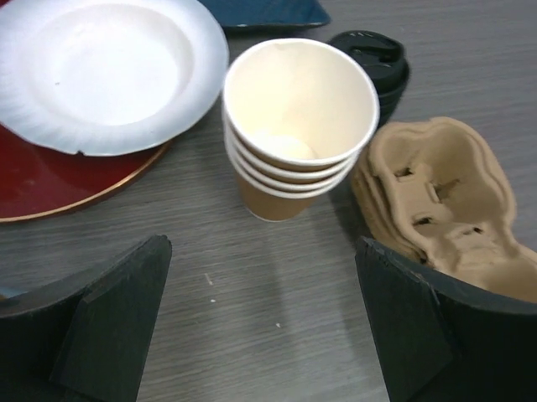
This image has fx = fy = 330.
Prompt: Which way does the white plate seen at (105, 77) need to move, left or right, to be horizontally centred in the photo?
Response: right

Prompt: To get to the white plate seen at (105, 77), must the top paper cup seen at (300, 102) move right or left in the picture?
Response: left

